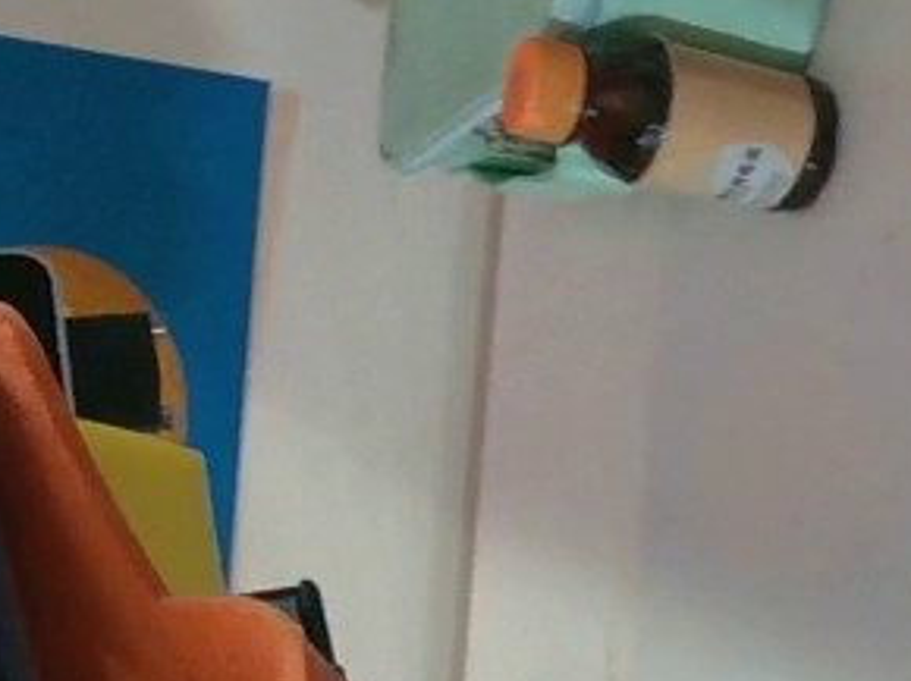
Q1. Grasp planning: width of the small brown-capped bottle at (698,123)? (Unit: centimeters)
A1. 4 centimeters

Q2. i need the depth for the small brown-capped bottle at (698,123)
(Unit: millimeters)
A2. 362 millimeters

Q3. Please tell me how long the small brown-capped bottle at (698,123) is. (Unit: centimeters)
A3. 10 centimeters

